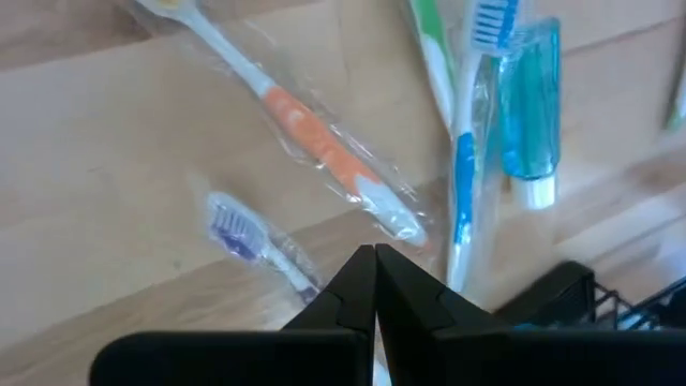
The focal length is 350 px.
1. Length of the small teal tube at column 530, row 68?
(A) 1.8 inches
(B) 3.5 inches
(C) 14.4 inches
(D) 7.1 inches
(B) 3.5 inches
